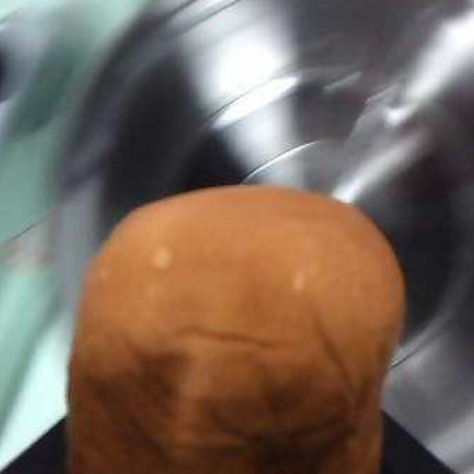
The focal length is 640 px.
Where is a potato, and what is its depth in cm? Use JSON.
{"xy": [232, 385], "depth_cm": 7.6}
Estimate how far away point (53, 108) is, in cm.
21.7
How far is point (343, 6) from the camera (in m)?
0.223
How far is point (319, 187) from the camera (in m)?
0.237
